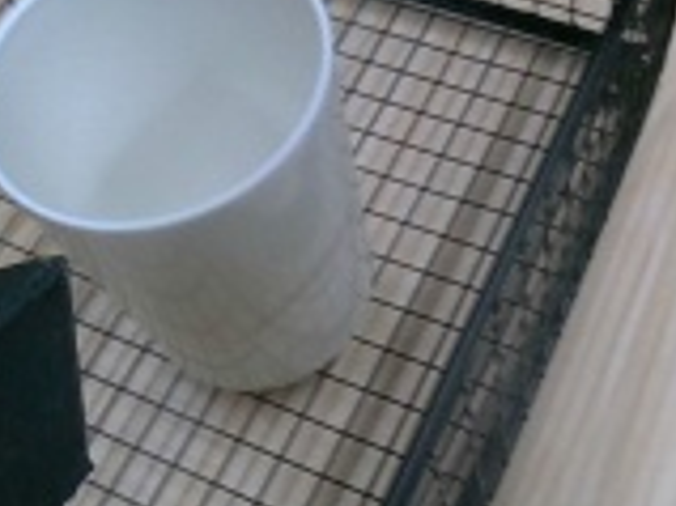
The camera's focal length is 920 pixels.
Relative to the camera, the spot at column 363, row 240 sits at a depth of 24.3 centimeters.
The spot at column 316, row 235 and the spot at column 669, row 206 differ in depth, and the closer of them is the spot at column 316, row 235.
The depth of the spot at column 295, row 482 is 25.0 centimeters.
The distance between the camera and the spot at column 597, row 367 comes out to 25.3 centimeters.
